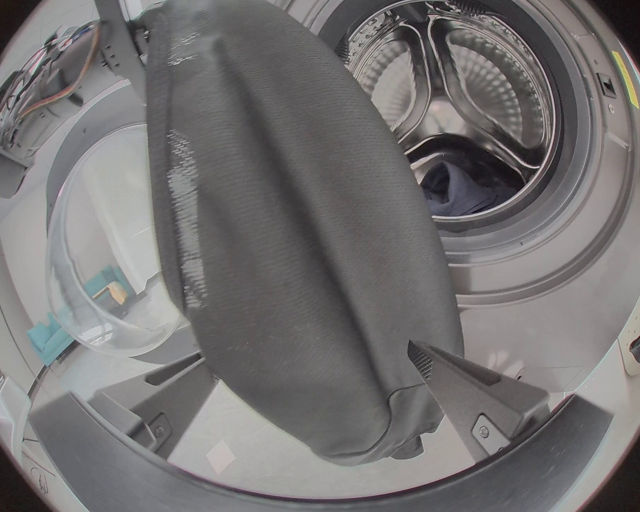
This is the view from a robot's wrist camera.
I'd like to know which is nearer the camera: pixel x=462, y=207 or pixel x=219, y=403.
Pixel x=462, y=207.
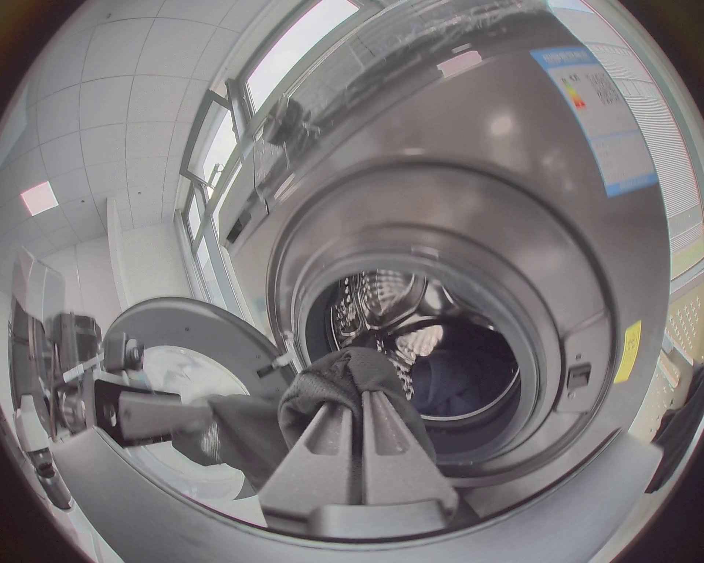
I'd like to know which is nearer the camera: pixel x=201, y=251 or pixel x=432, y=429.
Pixel x=432, y=429.
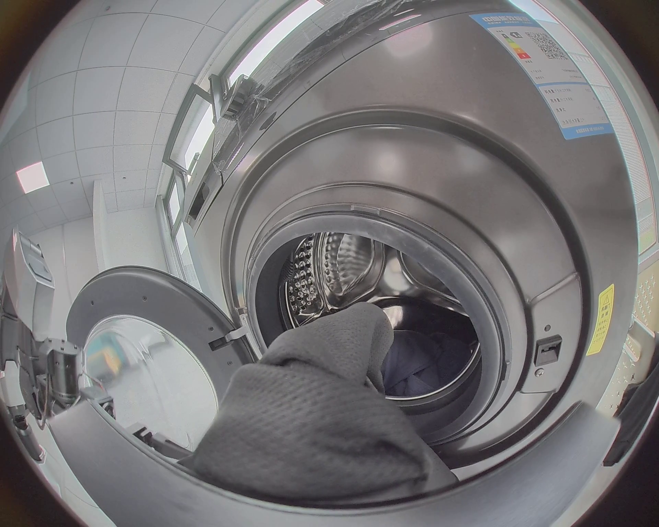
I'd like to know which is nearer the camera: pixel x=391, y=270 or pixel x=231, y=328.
Pixel x=231, y=328.
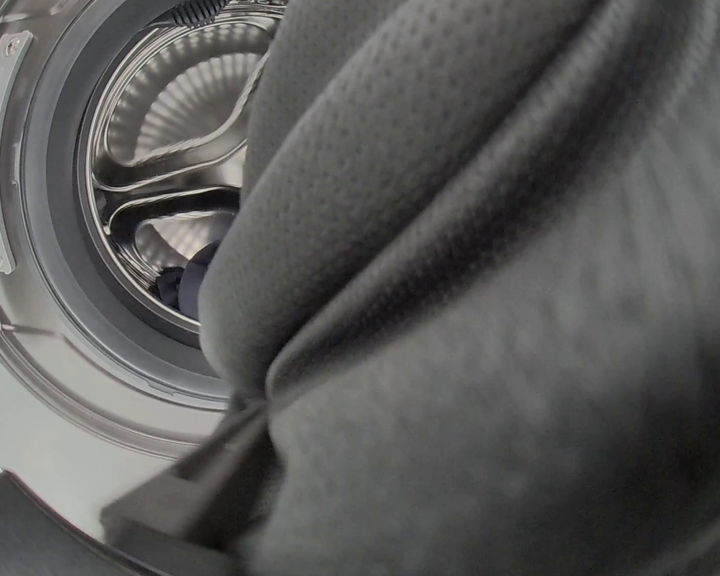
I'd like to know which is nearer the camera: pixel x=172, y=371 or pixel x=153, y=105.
Pixel x=172, y=371.
